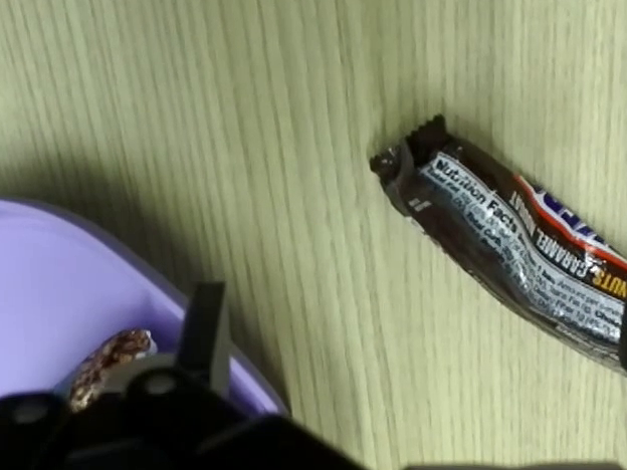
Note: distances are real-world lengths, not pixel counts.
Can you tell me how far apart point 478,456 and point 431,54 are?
15.1cm

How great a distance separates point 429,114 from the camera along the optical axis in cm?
23.8

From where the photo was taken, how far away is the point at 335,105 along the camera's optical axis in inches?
9.41

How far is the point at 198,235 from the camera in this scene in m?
0.258

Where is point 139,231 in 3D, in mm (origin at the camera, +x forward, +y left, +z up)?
(259, 62, 1)

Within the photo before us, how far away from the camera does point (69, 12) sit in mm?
235

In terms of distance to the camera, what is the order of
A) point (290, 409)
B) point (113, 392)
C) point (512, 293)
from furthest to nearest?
point (290, 409)
point (512, 293)
point (113, 392)

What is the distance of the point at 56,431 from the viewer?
10.1 centimetres

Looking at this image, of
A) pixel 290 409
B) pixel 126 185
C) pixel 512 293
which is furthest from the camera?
pixel 290 409

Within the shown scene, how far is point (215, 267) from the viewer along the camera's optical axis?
0.859ft

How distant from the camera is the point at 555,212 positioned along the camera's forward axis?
0.238 metres

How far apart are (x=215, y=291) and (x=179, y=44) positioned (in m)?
0.118

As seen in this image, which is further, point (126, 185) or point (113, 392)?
point (126, 185)

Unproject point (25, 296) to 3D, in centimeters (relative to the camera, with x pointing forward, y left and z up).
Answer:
(27.0, 10.7, -2.3)

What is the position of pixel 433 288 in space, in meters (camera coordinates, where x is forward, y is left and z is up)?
(0.258, -0.042, -0.019)

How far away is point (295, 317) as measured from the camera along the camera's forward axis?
0.266 meters

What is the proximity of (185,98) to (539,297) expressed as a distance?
5.10 inches

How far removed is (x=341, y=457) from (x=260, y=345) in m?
0.184

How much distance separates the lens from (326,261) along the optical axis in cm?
25.8

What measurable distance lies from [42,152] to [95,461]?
6.88 inches

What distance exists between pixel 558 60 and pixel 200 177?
121 millimetres

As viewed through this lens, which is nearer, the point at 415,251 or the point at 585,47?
the point at 585,47

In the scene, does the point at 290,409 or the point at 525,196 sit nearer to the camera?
the point at 525,196
